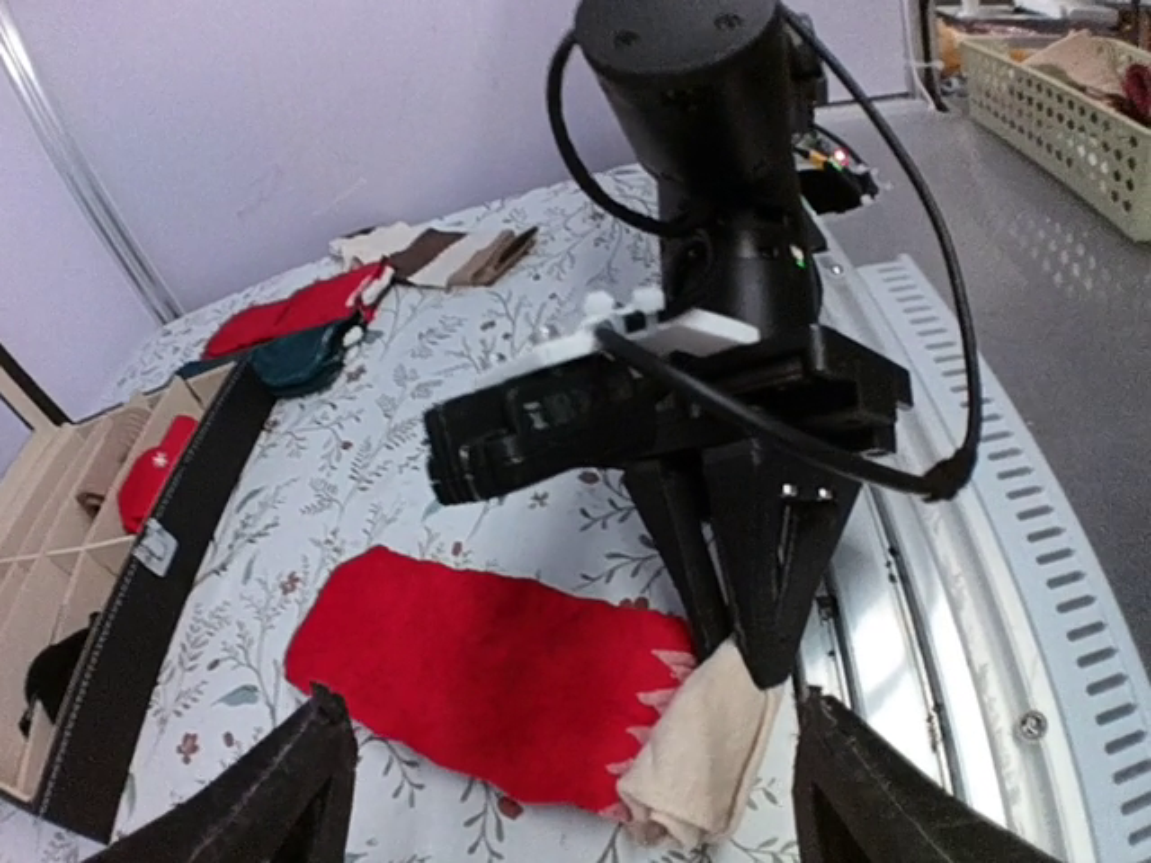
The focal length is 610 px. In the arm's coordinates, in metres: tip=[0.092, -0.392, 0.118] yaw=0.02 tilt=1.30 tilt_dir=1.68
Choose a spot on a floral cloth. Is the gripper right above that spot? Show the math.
Floral cloth: at (333, 484)
Where the gripper would land: (648, 812)
Error right in the image ≈ -0.179 m
Error up in the image ≈ 0.196 m
Image right, in the arm's axes = (cos(yaw), sin(yaw)) = (cos(0.02), sin(0.02)) = (1.000, 0.020)
Image up, in the arm's axes = (-sin(yaw), cos(yaw)) = (-0.020, 1.000)
Move = error right × image right + error up × image up = -0.179 × (1.000, 0.020) + 0.196 × (-0.020, 1.000) = (-0.183, 0.192) m
Goal = tip + move = (0.092, -0.392) + (-0.183, 0.192) = (-0.091, -0.200) m
Distance to move = √((-0.183)² + 0.192²) = 0.265 m
Lined up (within 0.02 m)? 0.265 ≥ 0.02, so no
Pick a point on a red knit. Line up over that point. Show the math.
Red knit: at (529, 687)
Where the gripper would land: (648, 812)
Error right in the image ≈ -0.044 m
Error up in the image ≈ 0.054 m
Image right, in the arm's axes = (cos(yaw), sin(yaw)) = (cos(0.02), sin(0.02)) = (1.000, 0.020)
Image up, in the arm's axes = (-sin(yaw), cos(yaw)) = (-0.020, 1.000)
Move = error right × image right + error up × image up = -0.044 × (1.000, 0.020) + 0.054 × (-0.020, 1.000) = (-0.045, 0.053) m
Goal = tip + move = (0.092, -0.392) + (-0.045, 0.053) = (0.047, -0.339) m
Distance to move = √((-0.045)² + 0.053²) = 0.070 m
Lined up before the move (within 0.02 m)? 0.070 ≥ 0.02, so no
